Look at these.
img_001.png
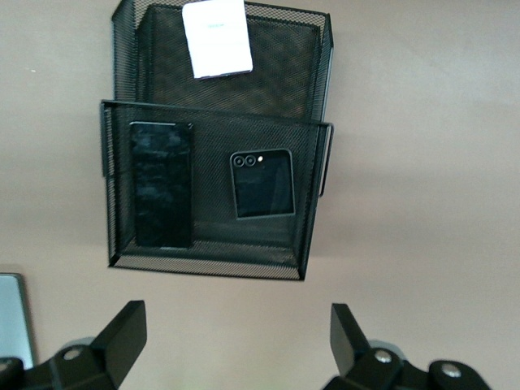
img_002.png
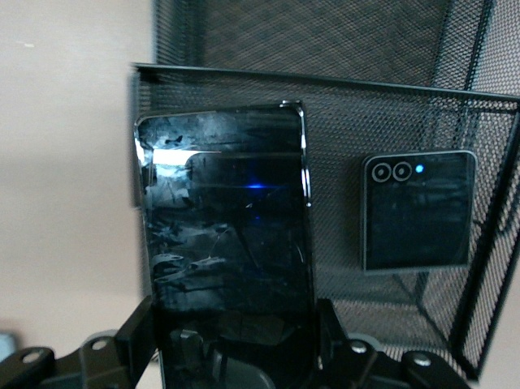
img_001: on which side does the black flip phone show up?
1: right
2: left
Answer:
2
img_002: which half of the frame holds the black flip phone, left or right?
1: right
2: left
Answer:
1
